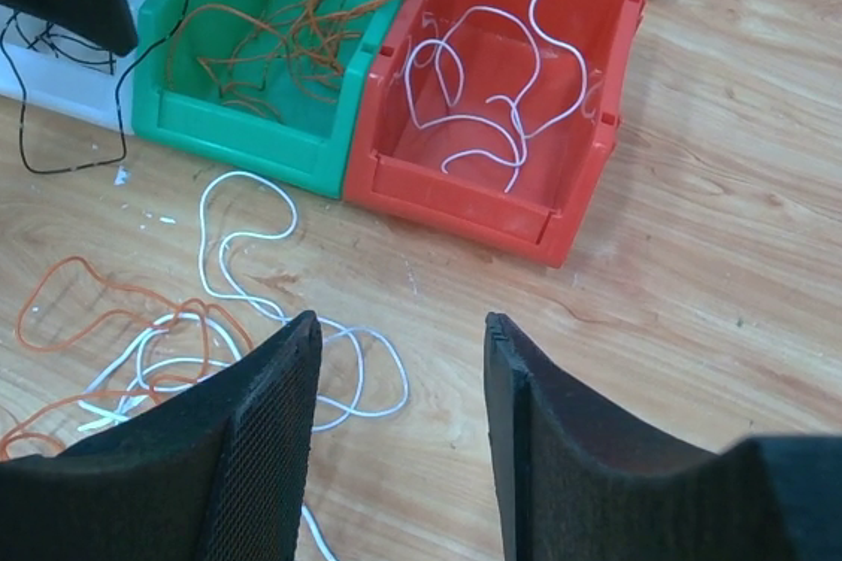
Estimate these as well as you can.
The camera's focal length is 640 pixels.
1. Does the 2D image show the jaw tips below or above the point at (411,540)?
The jaw tips appear above the point at (411,540) in the 2D image.
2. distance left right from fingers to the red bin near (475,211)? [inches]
1.1 inches right, approximately.
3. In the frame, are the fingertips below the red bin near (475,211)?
Yes.
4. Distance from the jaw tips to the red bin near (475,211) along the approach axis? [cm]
14.1 centimetres from the fingertips.
